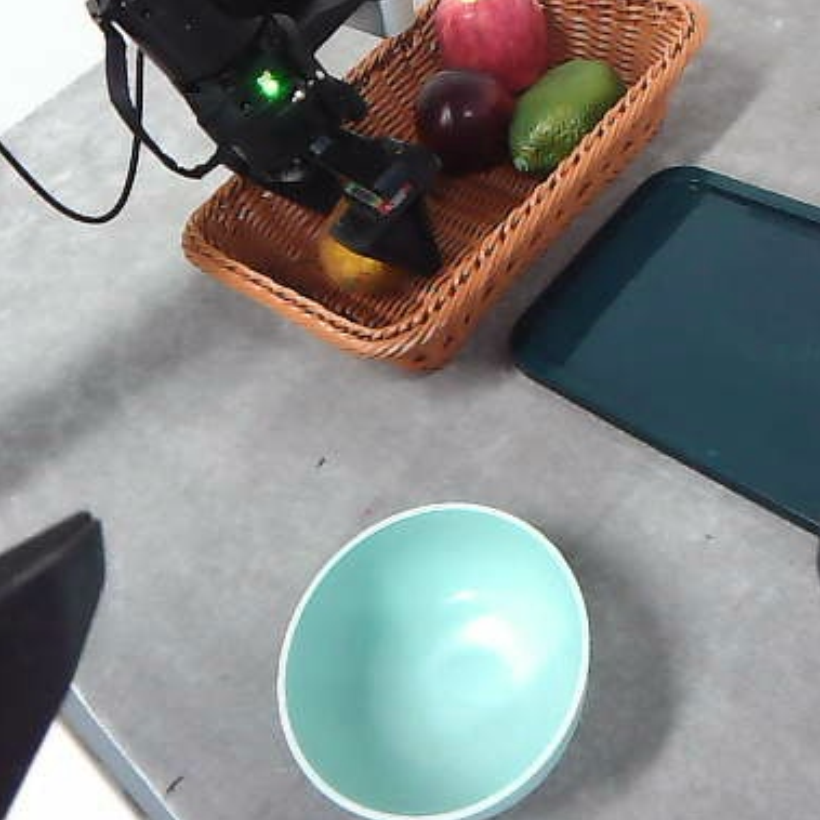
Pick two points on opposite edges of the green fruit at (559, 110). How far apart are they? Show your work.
True span ≈ 7.7 cm
Endpoints: (511, 159), (607, 63)
Span in the image = √((607 − 511)² + (159 − 63)²) = 136 px
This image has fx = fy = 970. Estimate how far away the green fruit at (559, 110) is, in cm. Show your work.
Depth = focal length × true span ÷ span in the image = 970 × 7.7 ÷ 136 = 54.9 cm
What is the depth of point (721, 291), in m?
0.499
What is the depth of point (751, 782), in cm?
35.7
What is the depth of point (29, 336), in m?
0.633
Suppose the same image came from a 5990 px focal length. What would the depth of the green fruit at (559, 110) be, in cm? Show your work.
Depth = focal length × true span ÷ span in the image = 5990 × 7.7 ÷ 136 = 339.1 cm
